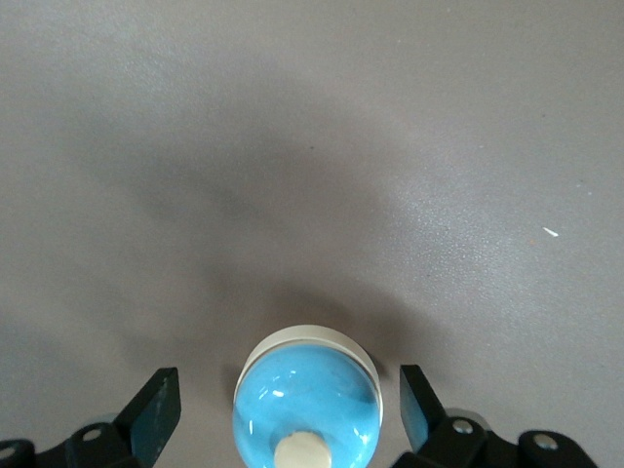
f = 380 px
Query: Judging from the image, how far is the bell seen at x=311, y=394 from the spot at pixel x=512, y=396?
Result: It comes to 9.2 centimetres.
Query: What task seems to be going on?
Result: The gripper seems to be reaching for or pressing a round object with a shiny top.
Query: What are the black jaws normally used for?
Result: They are normally used for grasping and holding objects.
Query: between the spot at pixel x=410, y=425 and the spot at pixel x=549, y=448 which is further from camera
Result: I think the spot at pixel x=410, y=425.
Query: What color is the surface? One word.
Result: Gray
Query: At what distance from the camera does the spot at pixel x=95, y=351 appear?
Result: Close to 17.4 centimetres.
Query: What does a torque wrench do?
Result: It tightens a bolt or nut to a set torque.
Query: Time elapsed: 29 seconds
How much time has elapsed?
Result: 29 seconds have elapsed.
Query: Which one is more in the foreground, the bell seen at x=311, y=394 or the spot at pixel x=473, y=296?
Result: That would be the bell seen at x=311, y=394.
